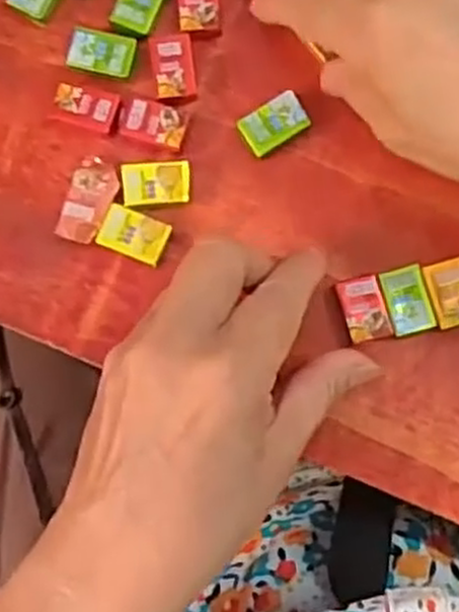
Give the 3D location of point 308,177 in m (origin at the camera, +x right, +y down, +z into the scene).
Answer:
(0.032, -0.052, 0.308)

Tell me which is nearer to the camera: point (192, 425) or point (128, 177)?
point (192, 425)

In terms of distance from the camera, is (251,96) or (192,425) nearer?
(192,425)

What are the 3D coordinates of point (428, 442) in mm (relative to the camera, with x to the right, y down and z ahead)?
(78, 53, 300)

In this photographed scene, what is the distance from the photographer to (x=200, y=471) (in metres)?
0.233

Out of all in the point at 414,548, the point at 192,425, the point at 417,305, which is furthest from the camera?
the point at 414,548

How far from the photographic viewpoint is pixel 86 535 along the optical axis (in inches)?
9.50

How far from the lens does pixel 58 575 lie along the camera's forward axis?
0.795 ft

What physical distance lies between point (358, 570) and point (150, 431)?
0.431 feet

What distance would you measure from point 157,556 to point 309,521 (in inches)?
5.25

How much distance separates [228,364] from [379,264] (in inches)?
3.84

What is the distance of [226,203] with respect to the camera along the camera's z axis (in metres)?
0.310

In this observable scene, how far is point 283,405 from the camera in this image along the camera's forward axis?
10.36 inches

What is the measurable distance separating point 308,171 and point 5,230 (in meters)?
0.123

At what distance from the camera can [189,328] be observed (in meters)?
0.242

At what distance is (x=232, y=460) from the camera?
23.8 cm

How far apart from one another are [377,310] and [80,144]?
13.6 centimetres

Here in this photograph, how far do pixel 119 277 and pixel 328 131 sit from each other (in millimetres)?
102

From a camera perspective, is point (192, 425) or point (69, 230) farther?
point (69, 230)

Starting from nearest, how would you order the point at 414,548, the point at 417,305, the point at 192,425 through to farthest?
the point at 192,425 → the point at 417,305 → the point at 414,548

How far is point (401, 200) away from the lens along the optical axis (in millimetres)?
304

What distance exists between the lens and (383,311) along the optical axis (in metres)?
0.295

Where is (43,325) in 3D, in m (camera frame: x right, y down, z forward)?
(-0.073, 0.008, 0.308)
